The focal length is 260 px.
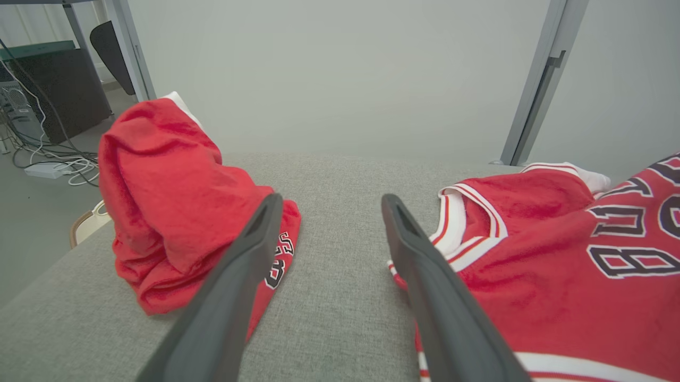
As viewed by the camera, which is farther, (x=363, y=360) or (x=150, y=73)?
(x=150, y=73)

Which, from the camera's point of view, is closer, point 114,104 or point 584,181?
point 584,181

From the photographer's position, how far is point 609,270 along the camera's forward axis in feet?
0.591

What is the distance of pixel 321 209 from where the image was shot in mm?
287

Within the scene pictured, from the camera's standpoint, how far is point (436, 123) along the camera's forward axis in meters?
0.661

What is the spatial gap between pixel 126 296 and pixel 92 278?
0.053m

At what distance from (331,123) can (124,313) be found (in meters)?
0.610

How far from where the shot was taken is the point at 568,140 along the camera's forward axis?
61.4 centimetres

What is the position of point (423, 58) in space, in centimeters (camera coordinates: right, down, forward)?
(19.1, -28.8, 59.0)

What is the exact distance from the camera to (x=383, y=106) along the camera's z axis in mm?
665

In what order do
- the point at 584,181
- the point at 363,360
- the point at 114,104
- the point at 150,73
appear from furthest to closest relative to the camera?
the point at 114,104
the point at 150,73
the point at 584,181
the point at 363,360

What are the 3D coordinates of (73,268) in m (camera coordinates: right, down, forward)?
(-0.252, 0.079, 0.235)

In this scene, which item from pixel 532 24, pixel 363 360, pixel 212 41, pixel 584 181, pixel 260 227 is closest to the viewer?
pixel 260 227

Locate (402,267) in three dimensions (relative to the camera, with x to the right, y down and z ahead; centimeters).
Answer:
(2.0, 2.6, 8.2)

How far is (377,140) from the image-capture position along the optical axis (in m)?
0.717

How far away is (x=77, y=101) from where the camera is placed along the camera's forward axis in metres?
1.395

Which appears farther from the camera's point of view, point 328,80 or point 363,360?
point 328,80

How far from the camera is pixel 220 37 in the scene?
65.8 cm

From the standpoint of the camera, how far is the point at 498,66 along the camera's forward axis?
56.7 cm

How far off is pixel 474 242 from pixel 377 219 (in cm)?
9.1

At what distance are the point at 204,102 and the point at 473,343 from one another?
87.9 centimetres

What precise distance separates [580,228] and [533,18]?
1.724 feet

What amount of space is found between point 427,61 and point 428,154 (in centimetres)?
23.2
